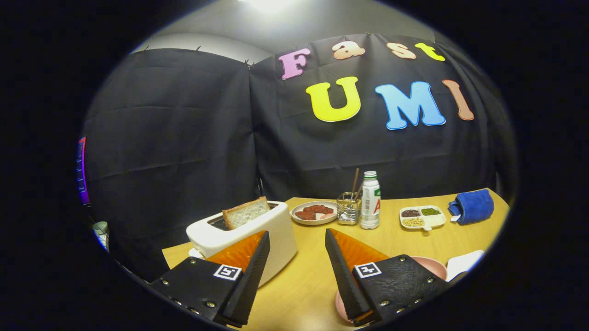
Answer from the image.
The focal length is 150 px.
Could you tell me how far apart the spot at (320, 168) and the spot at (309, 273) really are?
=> 62.3cm
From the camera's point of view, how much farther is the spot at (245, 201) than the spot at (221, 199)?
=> 13.6cm
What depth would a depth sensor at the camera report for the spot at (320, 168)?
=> 79.4cm
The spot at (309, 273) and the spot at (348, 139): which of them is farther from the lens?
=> the spot at (348, 139)
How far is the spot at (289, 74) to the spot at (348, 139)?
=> 65.5cm
